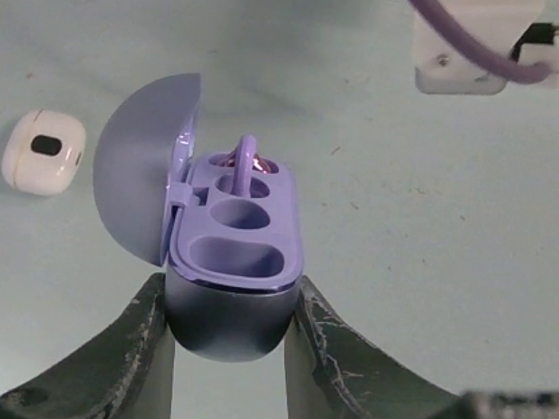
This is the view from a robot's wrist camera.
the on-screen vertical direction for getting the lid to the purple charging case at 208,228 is down
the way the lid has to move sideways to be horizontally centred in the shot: right.
